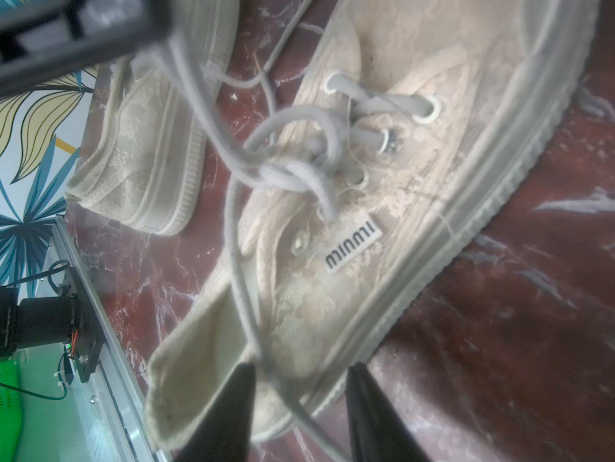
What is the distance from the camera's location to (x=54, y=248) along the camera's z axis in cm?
54.8

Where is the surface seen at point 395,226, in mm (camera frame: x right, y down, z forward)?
(31, -2, 93)

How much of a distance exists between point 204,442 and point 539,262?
0.418ft

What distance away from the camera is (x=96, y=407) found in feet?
1.057

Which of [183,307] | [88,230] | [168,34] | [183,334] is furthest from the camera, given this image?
[88,230]

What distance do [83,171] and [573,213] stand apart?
0.303 meters

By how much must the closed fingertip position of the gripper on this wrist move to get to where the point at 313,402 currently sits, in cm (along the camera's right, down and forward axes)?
(0.5, 1.6, 1.0)

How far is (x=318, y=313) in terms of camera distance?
0.327 ft

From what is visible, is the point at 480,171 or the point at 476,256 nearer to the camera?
the point at 480,171

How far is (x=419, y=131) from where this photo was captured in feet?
0.293

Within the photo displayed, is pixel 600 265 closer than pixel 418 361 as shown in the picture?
Yes

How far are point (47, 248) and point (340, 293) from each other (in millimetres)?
783

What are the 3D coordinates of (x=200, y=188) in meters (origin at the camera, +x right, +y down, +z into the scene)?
(-0.102, -0.038, 0.243)

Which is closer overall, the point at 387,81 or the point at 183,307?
the point at 387,81

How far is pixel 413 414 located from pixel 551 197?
0.105 m

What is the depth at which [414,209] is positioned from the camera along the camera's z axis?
0.090 meters

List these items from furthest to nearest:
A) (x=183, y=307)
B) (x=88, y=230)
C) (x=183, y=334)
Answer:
(x=88, y=230), (x=183, y=307), (x=183, y=334)

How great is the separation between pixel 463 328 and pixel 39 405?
71.5 cm

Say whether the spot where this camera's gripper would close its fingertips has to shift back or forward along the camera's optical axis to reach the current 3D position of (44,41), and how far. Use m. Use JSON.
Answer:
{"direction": "back", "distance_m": 0.050}

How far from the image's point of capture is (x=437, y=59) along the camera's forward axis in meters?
0.087

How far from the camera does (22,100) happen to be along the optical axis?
0.469m

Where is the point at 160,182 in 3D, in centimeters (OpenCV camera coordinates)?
(-12.5, -3.8, 21.5)

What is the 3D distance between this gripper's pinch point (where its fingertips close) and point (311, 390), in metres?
0.013

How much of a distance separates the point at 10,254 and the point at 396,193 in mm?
812

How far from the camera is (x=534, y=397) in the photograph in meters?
0.102

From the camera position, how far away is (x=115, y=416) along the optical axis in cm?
29.4

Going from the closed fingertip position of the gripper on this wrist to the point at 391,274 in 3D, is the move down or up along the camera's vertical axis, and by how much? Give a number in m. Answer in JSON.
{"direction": "up", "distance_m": 0.035}
